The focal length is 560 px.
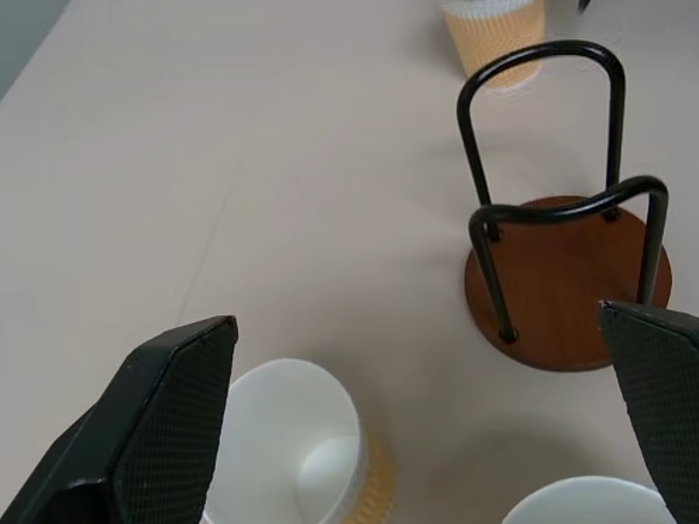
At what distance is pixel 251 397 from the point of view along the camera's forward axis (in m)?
0.233

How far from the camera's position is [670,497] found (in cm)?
8.2

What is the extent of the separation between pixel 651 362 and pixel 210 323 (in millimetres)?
72

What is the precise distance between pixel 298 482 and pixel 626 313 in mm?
208

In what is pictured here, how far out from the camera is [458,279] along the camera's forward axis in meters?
0.310

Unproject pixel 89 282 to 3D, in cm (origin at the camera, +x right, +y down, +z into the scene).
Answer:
(-19.1, 1.5, 40.7)

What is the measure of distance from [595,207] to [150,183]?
1.167 feet

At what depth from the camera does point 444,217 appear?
1.090 ft

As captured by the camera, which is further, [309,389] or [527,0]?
[527,0]

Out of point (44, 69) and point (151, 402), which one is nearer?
point (151, 402)

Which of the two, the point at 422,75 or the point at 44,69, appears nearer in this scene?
the point at 422,75

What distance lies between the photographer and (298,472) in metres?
0.266

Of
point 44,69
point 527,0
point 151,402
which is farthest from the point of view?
point 44,69

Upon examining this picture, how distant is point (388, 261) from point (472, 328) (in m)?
0.067

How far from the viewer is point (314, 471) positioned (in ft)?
0.873

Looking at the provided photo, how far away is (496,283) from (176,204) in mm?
266

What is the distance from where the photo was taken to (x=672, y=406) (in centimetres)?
8.0

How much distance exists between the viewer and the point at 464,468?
26.1cm

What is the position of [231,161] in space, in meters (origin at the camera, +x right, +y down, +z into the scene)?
(-0.089, -0.076, 0.420)

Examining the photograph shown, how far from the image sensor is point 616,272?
275mm

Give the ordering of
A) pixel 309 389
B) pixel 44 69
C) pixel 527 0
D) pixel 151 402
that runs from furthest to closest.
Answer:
pixel 44 69 → pixel 527 0 → pixel 309 389 → pixel 151 402

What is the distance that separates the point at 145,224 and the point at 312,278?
0.504 ft

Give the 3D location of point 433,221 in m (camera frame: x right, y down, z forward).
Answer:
(0.050, -0.024, 0.333)
